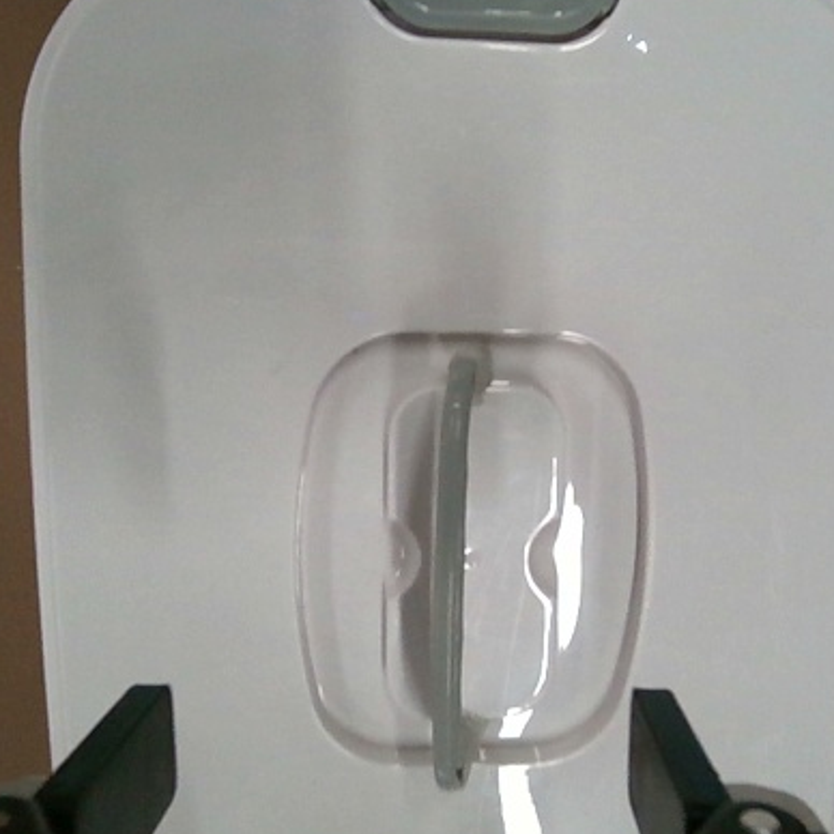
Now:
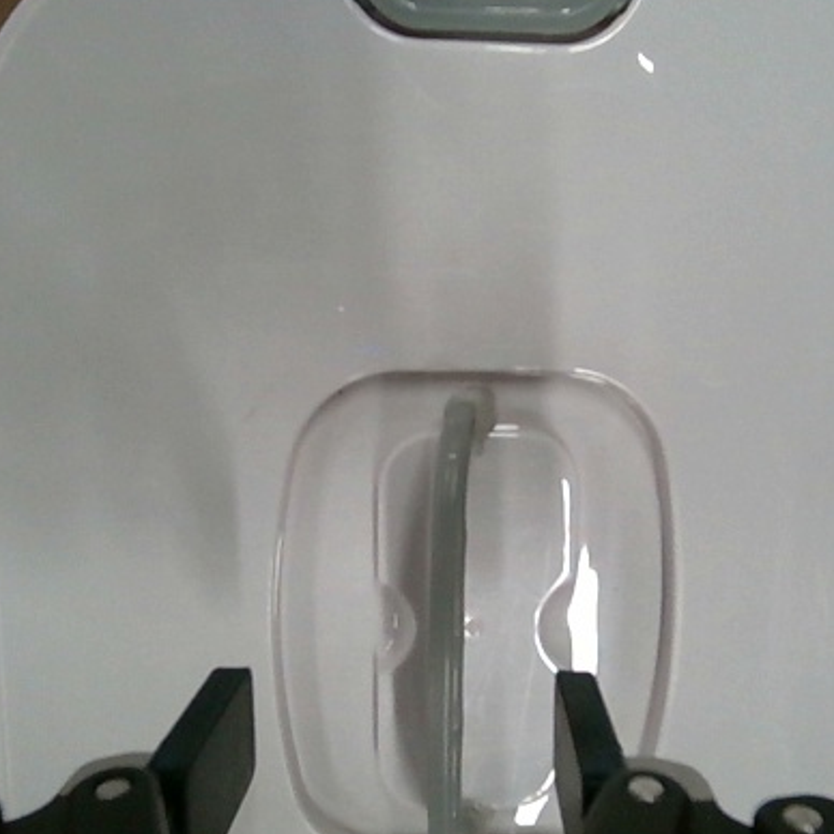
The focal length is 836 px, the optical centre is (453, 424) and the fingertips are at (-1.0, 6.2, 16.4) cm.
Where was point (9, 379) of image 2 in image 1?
[65, 340]
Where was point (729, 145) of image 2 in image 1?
[700, 135]
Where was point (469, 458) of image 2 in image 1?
[470, 410]
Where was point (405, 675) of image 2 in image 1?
[410, 601]
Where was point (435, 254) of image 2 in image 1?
[442, 229]
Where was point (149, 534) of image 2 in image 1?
[186, 476]
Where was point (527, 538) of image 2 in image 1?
[519, 481]
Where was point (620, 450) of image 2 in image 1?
[601, 404]
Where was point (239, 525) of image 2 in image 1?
[266, 469]
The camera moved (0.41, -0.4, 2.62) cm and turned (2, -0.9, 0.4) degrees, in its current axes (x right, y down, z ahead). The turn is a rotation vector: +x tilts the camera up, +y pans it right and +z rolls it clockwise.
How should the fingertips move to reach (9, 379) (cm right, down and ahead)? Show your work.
In image 1: (65, 340)
Lens distortion: small
Without the rotation = (65, 340) rotated by (-2, 0.9, -0.4) degrees = (81, 373)
Parallax in x = 81 - 9 = 72 px
Pixels from centre = 81 - 453 = -372 px
Depth = (focal length * move right - pixels from centre * move ahead) / parallax = (836 * 0.41 - (-372) * 2.62) / 72 = (342.76 - (-974.64)) / 72 = 1317.4 / 72 = 18.3 cm
Right of the camera = (x - centre x) * depth / focal length = (9 - 453) * 18.3 / 836 = -9.7 cm
Down from the camera = (y - centre y) * depth / focal length = (379 - 424) * 18.3 / 836 = -1.0 cm
From the fingertips = (right, down, depth) - fingertips = (-9.7, -1.0, 18.3) - (-1.0, 6.2, 16.4) = (-8.7, -7.2, 1.9) cm
Between the fingers? no
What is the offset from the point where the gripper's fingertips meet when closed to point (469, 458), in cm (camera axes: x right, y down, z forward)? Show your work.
In image 1: (470, 410)
Lens distortion: small
Without the rotation = (470, 410) rotated by (-2, 0.9, -0.4) degrees = (483, 439)
Parallax in y = 439 - 458 = -19 px
Pixels from centre = 439 - 424 = 15 px
Depth = (focal length * move down - pixels from centre * move ahead) / parallax = (836 * (-0.4) - 15 * 2.62) / (-19) = (-334.4 - 39.3) / (-19) = -373.7 / (-19) = 19.7 cm
Right of the camera = (x - centre x) * depth / focal length = (469 - 453) * 19.7 / 836 = 0.4 cm
Down from the camera = (y - centre y) * depth / focal length = (458 - 424) * 19.7 / 836 = 0.8 cm
From the fingertips = (right, down, depth) - fingertips = (0.4, 0.8, 19.7) - (-1.0, 6.2, 16.4) = (1.4, -5.4, 3.3) cm
Between the fingers? no
